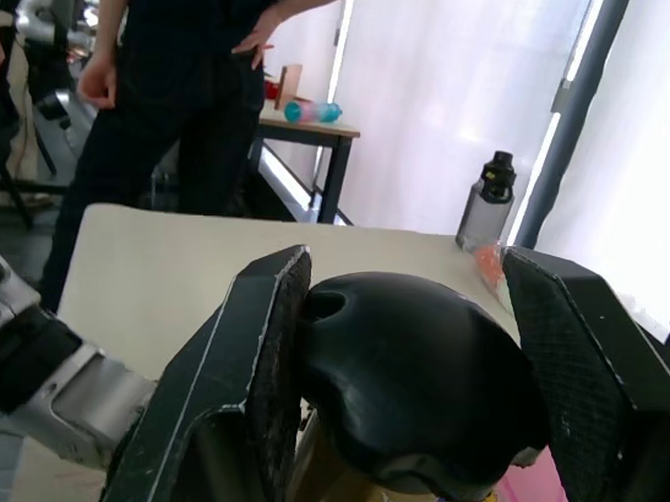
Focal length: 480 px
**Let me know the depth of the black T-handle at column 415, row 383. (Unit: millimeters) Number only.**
70

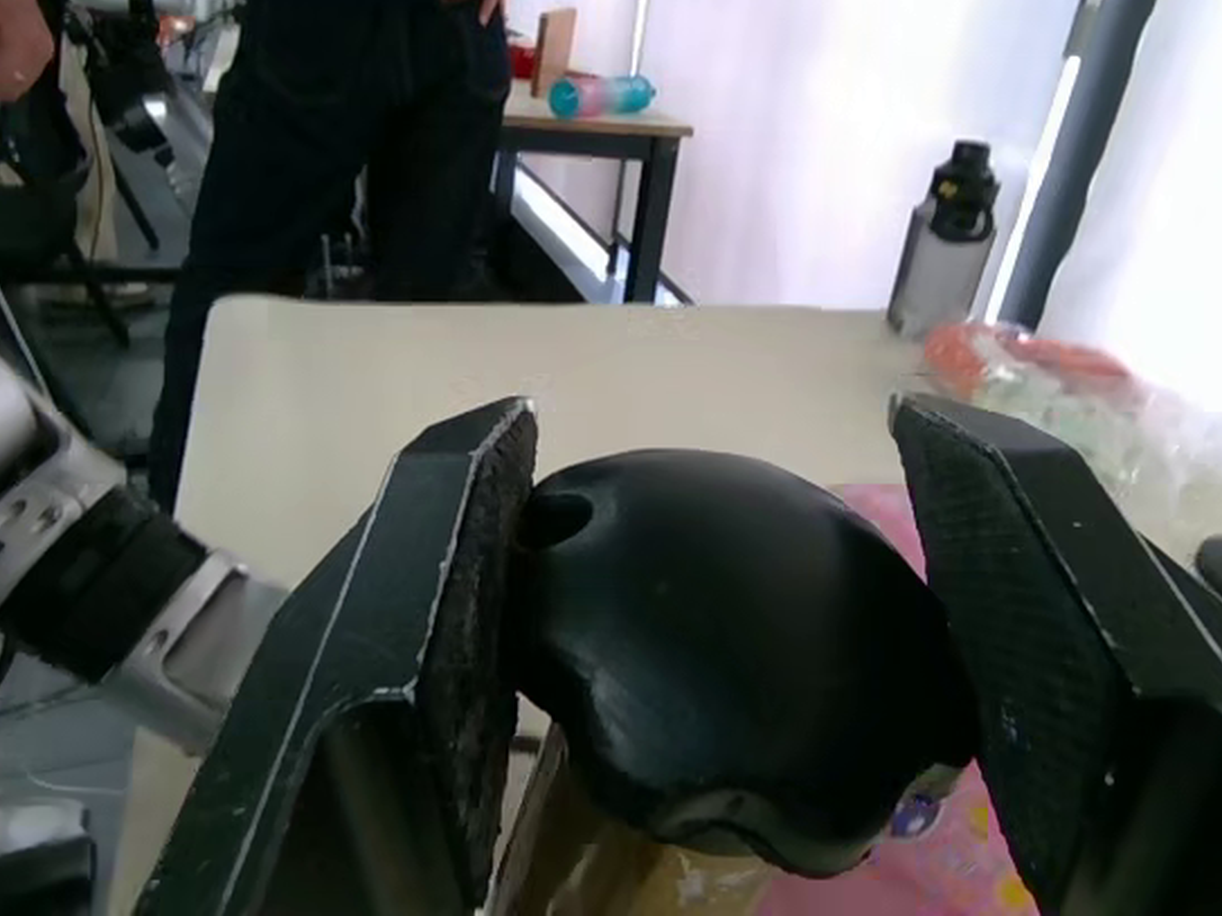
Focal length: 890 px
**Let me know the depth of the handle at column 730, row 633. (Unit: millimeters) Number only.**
71

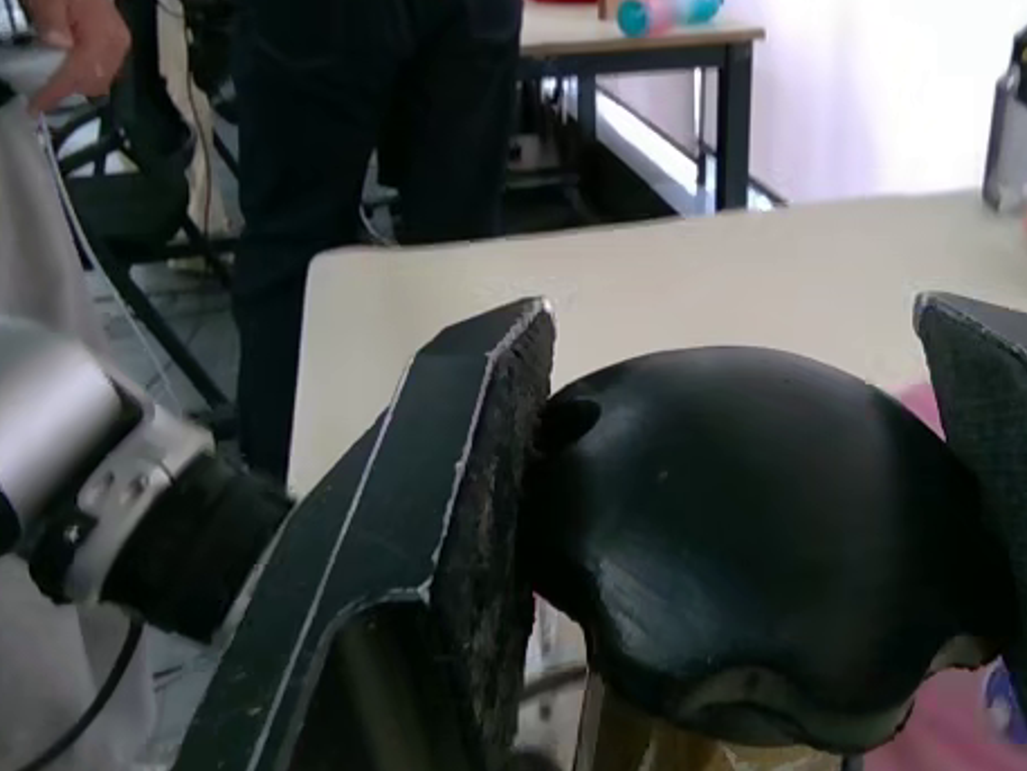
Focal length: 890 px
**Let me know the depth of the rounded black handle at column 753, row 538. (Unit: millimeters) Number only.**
69

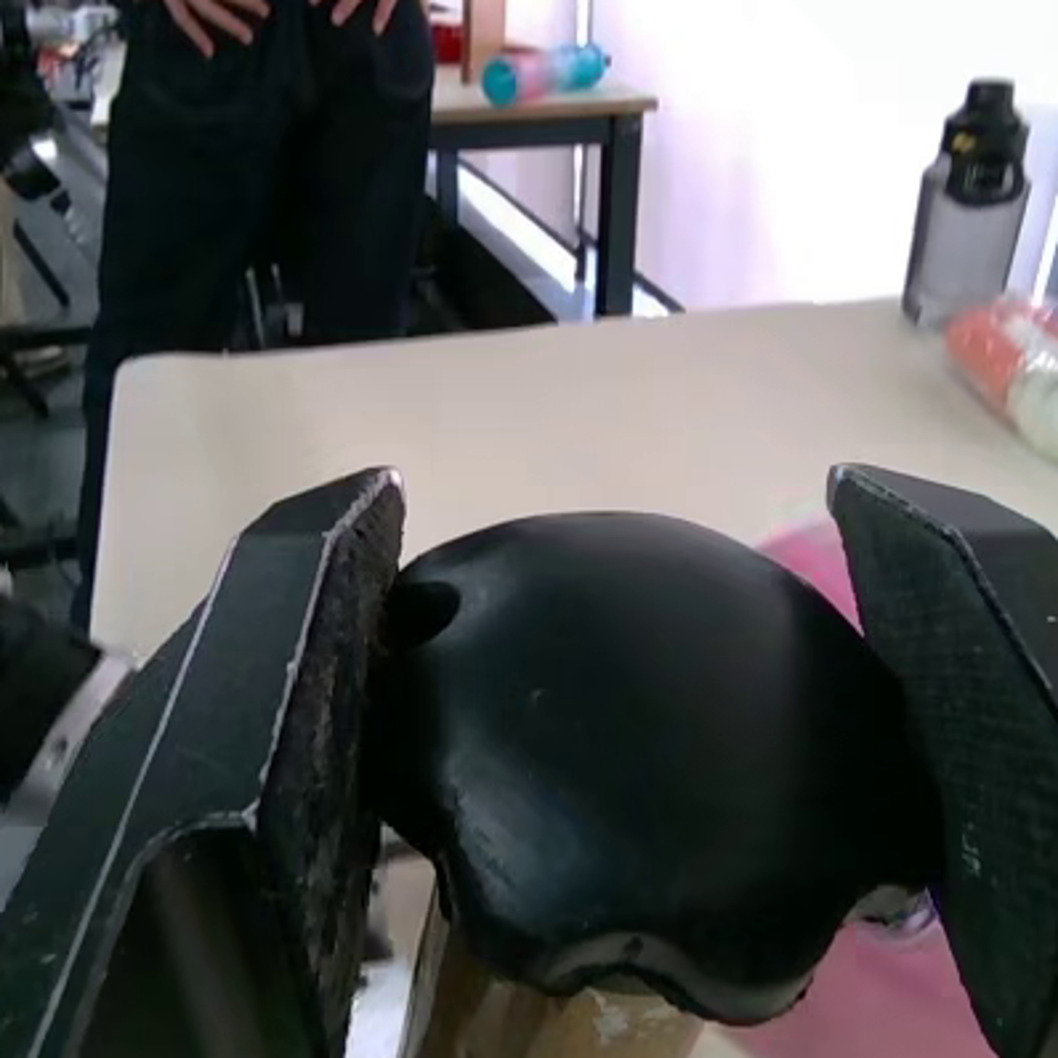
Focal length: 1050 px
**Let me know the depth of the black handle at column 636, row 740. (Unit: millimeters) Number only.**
69

